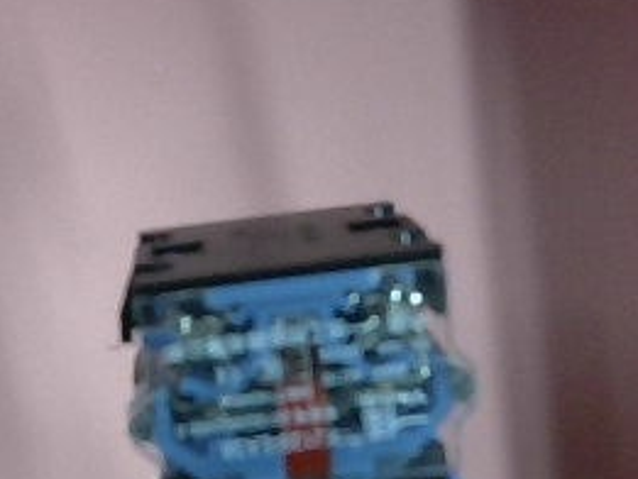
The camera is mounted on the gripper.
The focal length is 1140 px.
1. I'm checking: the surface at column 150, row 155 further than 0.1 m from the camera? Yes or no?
Yes
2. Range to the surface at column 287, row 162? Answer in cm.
19.3 cm
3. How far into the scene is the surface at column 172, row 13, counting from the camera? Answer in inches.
7.2 in
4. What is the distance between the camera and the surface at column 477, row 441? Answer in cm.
21.1 cm
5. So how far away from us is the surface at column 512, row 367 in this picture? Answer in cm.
20.8 cm
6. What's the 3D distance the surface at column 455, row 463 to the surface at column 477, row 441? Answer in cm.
0.6 cm
